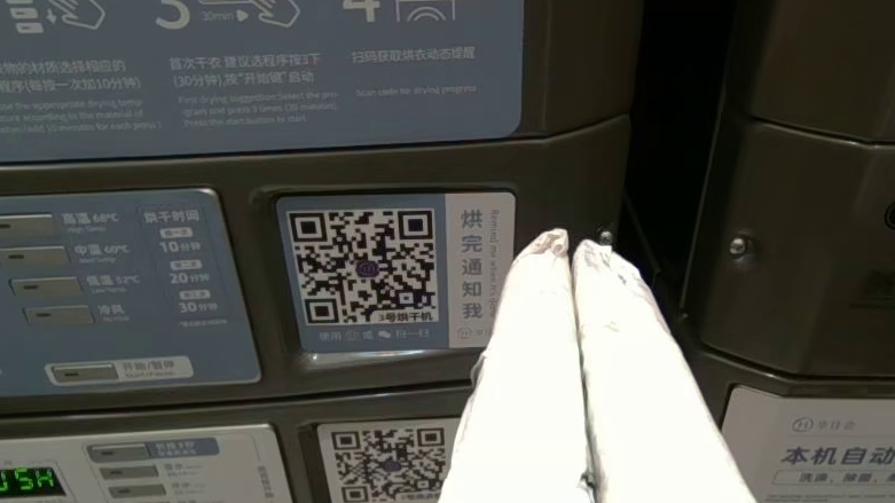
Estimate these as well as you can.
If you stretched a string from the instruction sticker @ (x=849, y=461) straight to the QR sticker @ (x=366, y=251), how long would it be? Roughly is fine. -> approximately 0.30 m
